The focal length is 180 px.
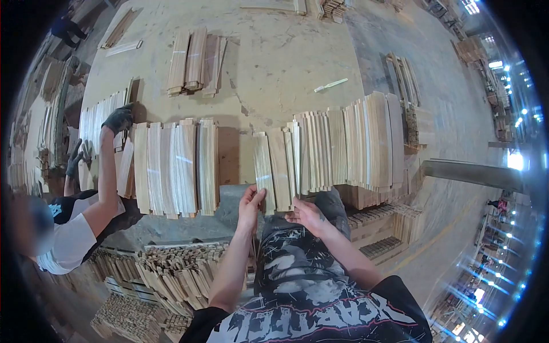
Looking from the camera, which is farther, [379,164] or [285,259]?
[285,259]

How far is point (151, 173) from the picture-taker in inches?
14.74

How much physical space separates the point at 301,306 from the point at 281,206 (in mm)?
299

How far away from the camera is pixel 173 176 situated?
0.39 m

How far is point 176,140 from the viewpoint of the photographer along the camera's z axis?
0.38m

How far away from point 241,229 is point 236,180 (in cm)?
15.7

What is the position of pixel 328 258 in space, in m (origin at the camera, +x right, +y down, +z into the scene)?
(0.147, 0.224, 0.419)

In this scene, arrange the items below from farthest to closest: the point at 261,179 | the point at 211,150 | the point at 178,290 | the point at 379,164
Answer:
the point at 178,290 → the point at 261,179 → the point at 211,150 → the point at 379,164

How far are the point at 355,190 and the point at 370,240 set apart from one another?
0.46 metres

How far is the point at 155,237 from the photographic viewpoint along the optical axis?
1292 mm

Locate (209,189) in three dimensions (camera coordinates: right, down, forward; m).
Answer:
(-0.161, 0.036, 0.422)

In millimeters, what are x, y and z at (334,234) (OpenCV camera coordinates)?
(165, 163, 441)

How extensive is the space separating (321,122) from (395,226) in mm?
1330

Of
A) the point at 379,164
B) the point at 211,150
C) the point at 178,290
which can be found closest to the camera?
the point at 379,164

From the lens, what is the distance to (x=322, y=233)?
458mm

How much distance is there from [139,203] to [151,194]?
0.05 m

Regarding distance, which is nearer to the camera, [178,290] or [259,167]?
[259,167]

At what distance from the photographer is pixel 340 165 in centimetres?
51.5

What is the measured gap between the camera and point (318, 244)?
471 millimetres

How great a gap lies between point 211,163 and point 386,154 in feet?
1.40

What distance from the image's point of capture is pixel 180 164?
1.263 feet

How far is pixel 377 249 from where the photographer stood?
1.31 m

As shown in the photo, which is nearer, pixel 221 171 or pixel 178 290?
pixel 221 171
